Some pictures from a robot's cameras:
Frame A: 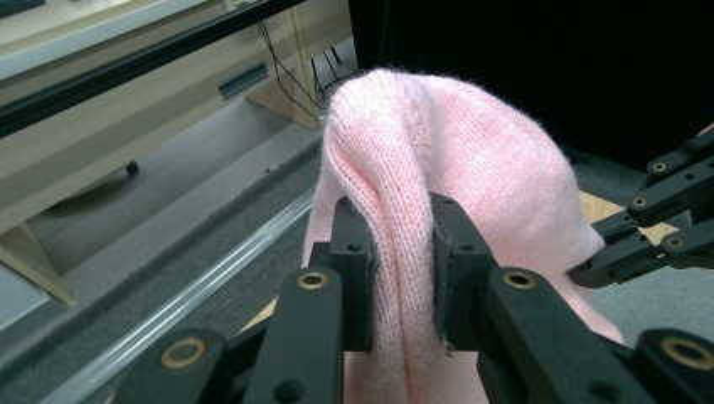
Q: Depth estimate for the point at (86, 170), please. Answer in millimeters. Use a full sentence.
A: Looking through the camera, the point at (86, 170) is about 1088 millimetres away.
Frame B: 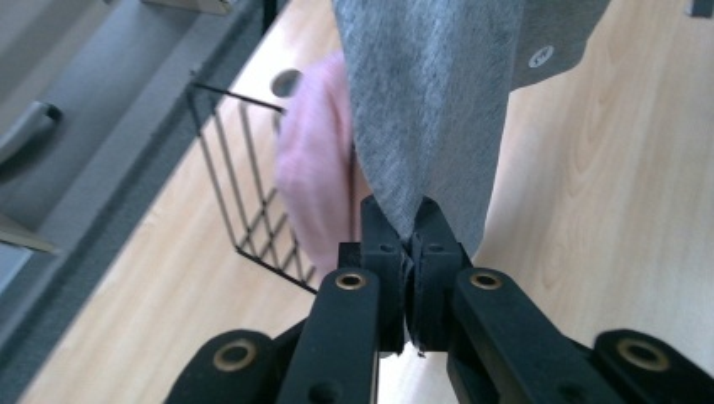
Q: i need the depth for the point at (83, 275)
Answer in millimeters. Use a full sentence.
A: The distance from the camera to the point at (83, 275) is 1187 millimetres.
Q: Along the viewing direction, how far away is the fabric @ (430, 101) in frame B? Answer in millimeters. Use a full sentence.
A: Relative to the camera, the fabric @ (430, 101) in frame B sits at a depth of 85 millimetres.
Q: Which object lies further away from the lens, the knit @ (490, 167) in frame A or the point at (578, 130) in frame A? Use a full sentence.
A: Between the knit @ (490, 167) in frame A and the point at (578, 130) in frame A, the one lying at greater depth is the point at (578, 130) in frame A.
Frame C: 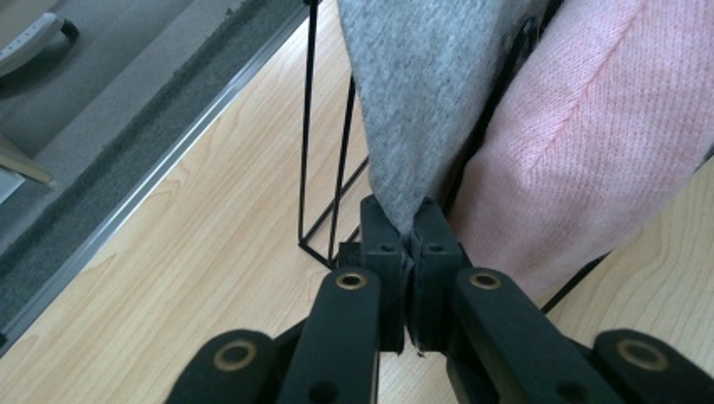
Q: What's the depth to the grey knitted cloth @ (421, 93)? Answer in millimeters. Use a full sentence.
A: Looking through the camera, the grey knitted cloth @ (421, 93) is about 81 millimetres away.
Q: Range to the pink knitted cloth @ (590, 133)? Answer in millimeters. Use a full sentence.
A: Looking through the camera, the pink knitted cloth @ (590, 133) is about 103 millimetres away.
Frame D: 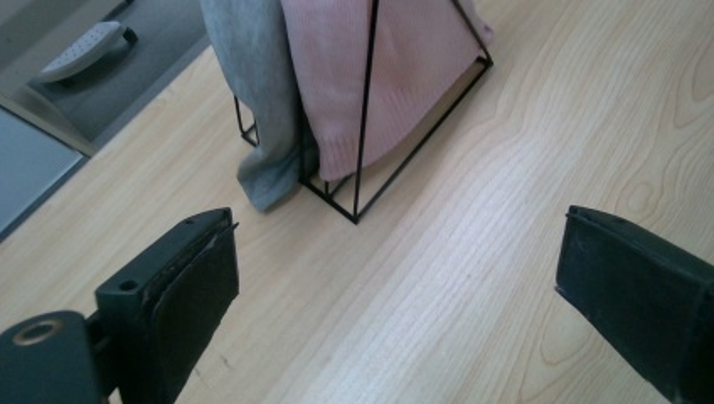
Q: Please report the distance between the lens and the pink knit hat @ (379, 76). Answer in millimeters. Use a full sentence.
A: The pink knit hat @ (379, 76) is at a depth of 237 millimetres.
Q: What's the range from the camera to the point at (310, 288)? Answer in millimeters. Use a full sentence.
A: Seen from the camera, the point at (310, 288) lies at a depth of 279 millimetres.
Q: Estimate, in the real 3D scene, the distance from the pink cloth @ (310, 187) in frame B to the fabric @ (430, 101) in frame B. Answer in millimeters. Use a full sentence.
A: A straight line from the pink cloth @ (310, 187) in frame B to the fabric @ (430, 101) in frame B would be 164 millimetres long.
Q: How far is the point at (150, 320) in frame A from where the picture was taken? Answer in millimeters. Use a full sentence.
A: The point at (150, 320) in frame A is at a depth of 1113 millimetres.
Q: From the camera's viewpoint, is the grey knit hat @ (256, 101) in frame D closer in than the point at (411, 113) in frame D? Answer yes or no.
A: Yes.
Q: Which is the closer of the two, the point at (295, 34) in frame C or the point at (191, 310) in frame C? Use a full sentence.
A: Between the point at (295, 34) in frame C and the point at (191, 310) in frame C, the one more in the foreground is the point at (191, 310) in frame C.
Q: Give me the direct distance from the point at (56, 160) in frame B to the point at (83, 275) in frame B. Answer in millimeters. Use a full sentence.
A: The distance of the point at (56, 160) in frame B from the point at (83, 275) in frame B is about 557 millimetres.
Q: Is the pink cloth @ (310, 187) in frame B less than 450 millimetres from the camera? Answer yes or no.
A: Yes.
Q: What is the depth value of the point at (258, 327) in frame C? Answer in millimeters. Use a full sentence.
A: Seen from the camera, the point at (258, 327) in frame C lies at a depth of 270 millimetres.
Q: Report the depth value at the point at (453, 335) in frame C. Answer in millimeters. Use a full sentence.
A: The depth of the point at (453, 335) in frame C is 73 millimetres.
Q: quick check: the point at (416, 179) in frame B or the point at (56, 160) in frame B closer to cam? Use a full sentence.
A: When the point at (416, 179) in frame B and the point at (56, 160) in frame B are compared by distance to the camera, the closer is the point at (416, 179) in frame B.
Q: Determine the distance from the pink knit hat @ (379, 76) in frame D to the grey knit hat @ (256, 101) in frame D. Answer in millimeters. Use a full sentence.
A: The vector from the pink knit hat @ (379, 76) in frame D to the grey knit hat @ (256, 101) in frame D has a length of 81 millimetres.
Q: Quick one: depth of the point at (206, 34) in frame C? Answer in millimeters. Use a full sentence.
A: The distance between the camera and the point at (206, 34) in frame C comes out to 1263 millimetres.
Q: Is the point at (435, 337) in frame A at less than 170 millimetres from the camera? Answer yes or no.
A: Yes.
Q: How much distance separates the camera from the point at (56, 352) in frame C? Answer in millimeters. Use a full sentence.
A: The point at (56, 352) in frame C sits 290 millimetres from the camera.
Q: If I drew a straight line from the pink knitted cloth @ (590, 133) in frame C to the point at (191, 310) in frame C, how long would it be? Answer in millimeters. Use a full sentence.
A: Going straight from the pink knitted cloth @ (590, 133) in frame C to the point at (191, 310) in frame C covers 287 millimetres.
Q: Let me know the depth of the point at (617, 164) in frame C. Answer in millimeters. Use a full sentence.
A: In camera coordinates, the point at (617, 164) in frame C has a depth of 103 millimetres.
